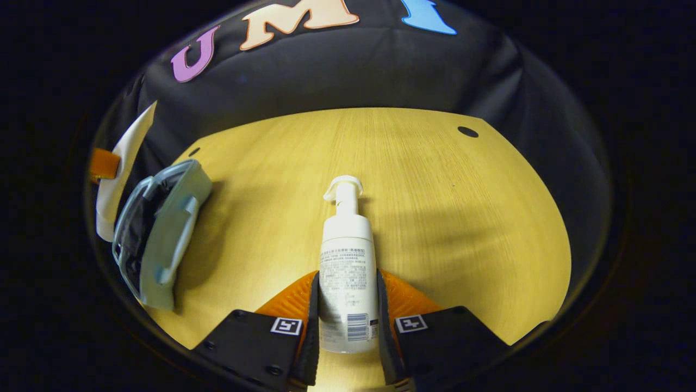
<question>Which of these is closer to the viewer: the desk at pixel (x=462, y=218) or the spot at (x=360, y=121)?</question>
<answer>The desk at pixel (x=462, y=218)</answer>
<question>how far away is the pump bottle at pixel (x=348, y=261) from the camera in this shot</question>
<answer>0.116 meters</answer>
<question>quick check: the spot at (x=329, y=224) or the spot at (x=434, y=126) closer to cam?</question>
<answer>The spot at (x=329, y=224)</answer>
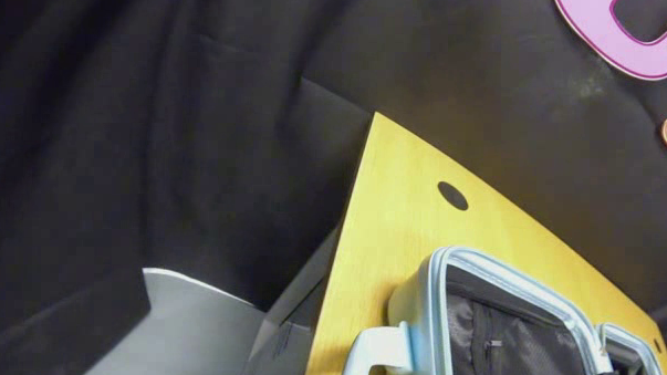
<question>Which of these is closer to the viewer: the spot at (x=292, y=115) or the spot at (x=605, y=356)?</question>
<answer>The spot at (x=605, y=356)</answer>
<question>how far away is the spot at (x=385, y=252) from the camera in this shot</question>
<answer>0.310 meters</answer>
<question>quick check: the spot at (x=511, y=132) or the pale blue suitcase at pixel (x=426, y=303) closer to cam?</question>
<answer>The pale blue suitcase at pixel (x=426, y=303)</answer>
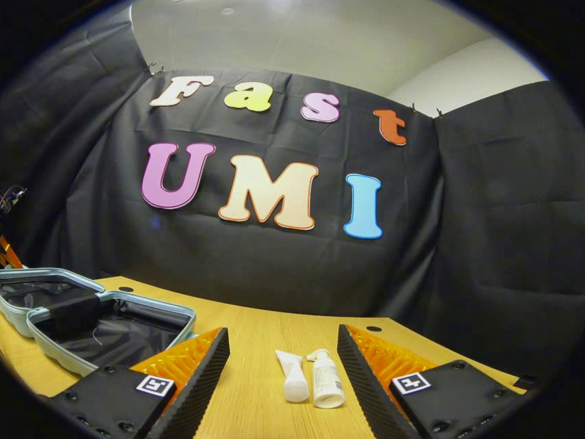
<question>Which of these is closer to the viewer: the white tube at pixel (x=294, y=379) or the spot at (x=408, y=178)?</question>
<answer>The white tube at pixel (x=294, y=379)</answer>
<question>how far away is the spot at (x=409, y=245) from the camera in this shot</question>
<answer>0.916 meters</answer>
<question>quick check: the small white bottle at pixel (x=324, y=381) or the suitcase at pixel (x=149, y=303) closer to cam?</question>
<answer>The small white bottle</answer>
